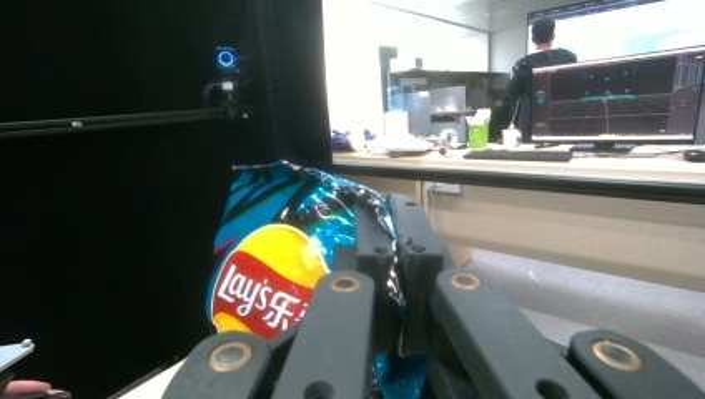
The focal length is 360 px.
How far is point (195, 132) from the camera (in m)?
1.35
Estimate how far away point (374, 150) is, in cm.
197.9
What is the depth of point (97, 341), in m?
1.18
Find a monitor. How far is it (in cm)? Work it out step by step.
Pixel: (626, 100)
Edge pixels: (615, 59), (622, 143)
Apparent span = sqrt((622 - 615)^2 + (143 - 59)^2) = 84 px
Real span ≈ 35.2 cm
Depth = focal length * real span / apparent span = 360 * 35.2 / 84 = 150.9 cm
